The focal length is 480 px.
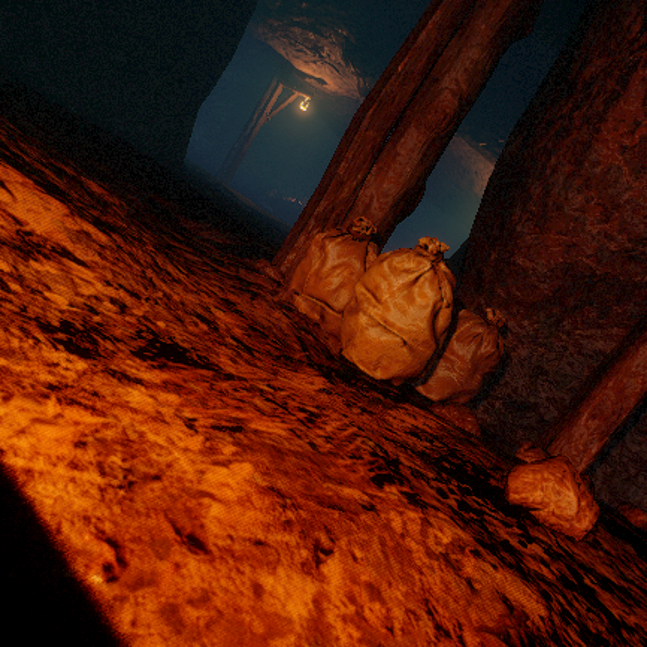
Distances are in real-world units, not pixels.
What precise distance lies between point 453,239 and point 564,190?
26.6 meters

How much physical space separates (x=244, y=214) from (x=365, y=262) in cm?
575

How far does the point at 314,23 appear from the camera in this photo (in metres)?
13.1

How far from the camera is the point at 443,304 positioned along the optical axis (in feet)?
7.62

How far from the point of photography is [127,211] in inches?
99.8

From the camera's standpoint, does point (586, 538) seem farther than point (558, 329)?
No

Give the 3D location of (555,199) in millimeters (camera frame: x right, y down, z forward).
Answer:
(1524, -803, 3098)

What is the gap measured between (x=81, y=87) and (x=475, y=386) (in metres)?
6.45

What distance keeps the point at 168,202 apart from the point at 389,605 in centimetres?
367

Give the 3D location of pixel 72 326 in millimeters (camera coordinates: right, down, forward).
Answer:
(-590, 12, 1177)

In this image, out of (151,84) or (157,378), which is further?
(151,84)

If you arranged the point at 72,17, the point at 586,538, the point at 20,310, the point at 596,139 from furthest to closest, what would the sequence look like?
the point at 72,17, the point at 596,139, the point at 586,538, the point at 20,310

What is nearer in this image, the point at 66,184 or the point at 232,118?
the point at 66,184

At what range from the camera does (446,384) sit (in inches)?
104

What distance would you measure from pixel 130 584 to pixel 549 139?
11.2ft

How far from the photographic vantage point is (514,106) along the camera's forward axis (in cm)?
1009

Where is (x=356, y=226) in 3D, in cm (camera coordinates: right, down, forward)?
(19, -51, 259)

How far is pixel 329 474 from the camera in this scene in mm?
1023

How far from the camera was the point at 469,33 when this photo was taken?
2.76 meters

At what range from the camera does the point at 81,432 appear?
802 millimetres

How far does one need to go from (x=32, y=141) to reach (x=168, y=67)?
555 cm

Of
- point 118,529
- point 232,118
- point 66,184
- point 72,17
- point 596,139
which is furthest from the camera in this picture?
point 232,118

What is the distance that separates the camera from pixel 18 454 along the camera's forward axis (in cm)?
68
